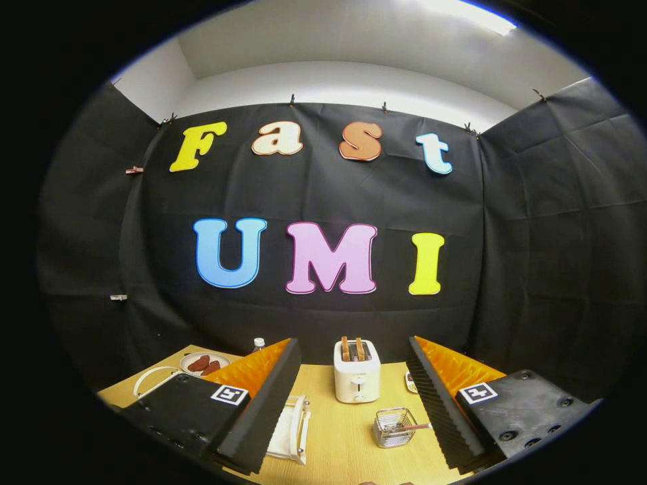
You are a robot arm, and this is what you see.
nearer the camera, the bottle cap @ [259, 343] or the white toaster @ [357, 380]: the white toaster
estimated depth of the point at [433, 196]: 0.892 metres
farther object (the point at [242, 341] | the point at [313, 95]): the point at [313, 95]
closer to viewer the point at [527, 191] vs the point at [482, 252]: the point at [527, 191]
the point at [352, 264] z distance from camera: 0.834 metres
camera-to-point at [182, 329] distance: 0.806 metres
